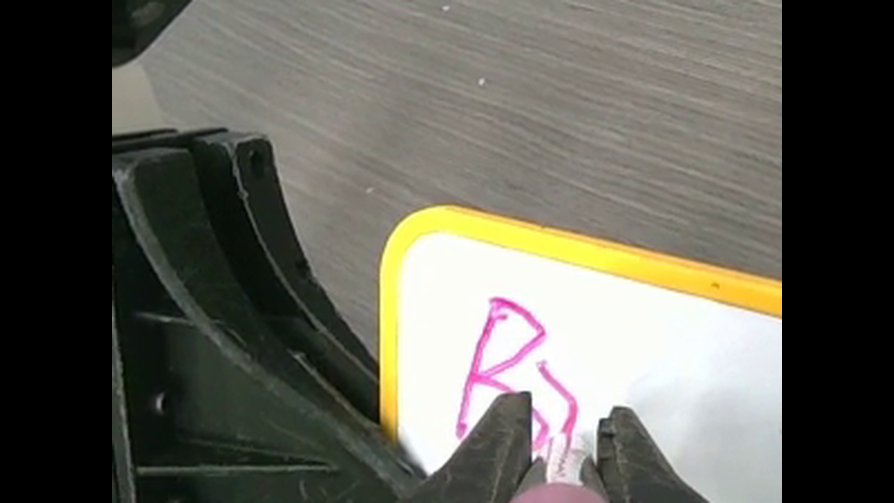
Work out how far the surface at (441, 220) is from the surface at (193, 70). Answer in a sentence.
The surface at (441, 220) and the surface at (193, 70) are 37.2 centimeters apart.

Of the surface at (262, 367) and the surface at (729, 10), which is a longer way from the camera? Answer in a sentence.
Between the surface at (729, 10) and the surface at (262, 367), the one that lies farther from the camera is the surface at (729, 10).

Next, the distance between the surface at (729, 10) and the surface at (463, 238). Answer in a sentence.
Taking depth into account, the surface at (729, 10) and the surface at (463, 238) are 21.6 centimeters apart.

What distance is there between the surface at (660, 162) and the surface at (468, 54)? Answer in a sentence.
Measured point to point, the surface at (660, 162) and the surface at (468, 54) are 12.3 centimeters apart.

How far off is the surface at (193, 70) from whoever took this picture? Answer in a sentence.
Along the camera's viewing axis, the surface at (193, 70) is 53.5 centimeters out.

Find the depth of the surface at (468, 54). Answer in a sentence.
In camera coordinates, the surface at (468, 54) has a depth of 42.6 centimeters.

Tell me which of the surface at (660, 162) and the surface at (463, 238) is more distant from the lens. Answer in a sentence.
Between the surface at (660, 162) and the surface at (463, 238), the one lying at greater depth is the surface at (660, 162).

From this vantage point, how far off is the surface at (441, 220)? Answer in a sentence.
Measured from the camera, the surface at (441, 220) is 20.4 centimeters away.

